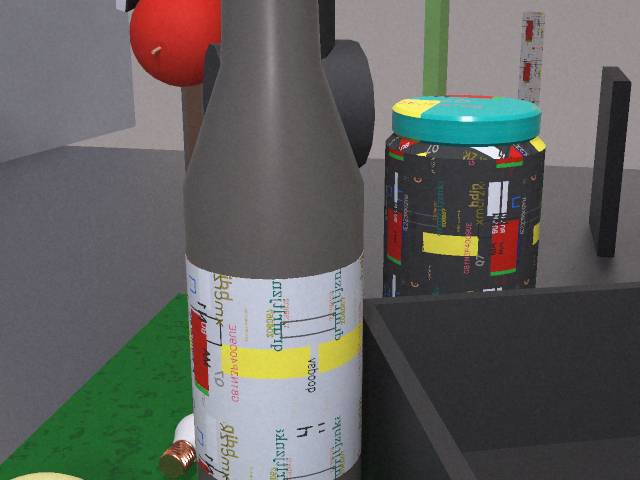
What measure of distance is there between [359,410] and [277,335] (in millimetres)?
51

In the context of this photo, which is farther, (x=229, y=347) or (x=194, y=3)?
(x=194, y=3)

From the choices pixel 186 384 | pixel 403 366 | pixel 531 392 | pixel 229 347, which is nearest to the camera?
pixel 229 347

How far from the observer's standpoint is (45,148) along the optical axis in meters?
5.182

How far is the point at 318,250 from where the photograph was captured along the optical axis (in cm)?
27.5

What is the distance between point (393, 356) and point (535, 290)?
92mm

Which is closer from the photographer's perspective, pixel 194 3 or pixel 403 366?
pixel 403 366

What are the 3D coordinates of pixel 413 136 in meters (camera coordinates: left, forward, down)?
(-0.047, 0.447, -0.052)

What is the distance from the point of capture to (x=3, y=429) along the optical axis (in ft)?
6.874

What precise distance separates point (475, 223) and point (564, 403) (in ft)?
0.328

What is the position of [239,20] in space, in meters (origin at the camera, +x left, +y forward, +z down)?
(0.024, 0.267, -0.066)

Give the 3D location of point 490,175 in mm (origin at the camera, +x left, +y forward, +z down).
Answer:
(-83, 436, -32)

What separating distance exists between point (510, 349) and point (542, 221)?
3.466 metres

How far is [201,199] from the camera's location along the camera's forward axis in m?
0.275

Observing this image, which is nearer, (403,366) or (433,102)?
(403,366)

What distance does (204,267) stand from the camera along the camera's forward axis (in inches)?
11.10

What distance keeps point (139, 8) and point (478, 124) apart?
308 millimetres

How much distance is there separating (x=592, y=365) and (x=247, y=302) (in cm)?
18.2

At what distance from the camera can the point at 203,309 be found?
11.31 inches

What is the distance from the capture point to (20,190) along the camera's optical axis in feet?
14.055

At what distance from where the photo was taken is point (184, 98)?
2085 millimetres

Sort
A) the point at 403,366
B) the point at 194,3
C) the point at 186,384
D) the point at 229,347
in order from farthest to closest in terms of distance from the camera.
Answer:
the point at 194,3 > the point at 186,384 > the point at 403,366 > the point at 229,347

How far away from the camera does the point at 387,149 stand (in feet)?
1.533
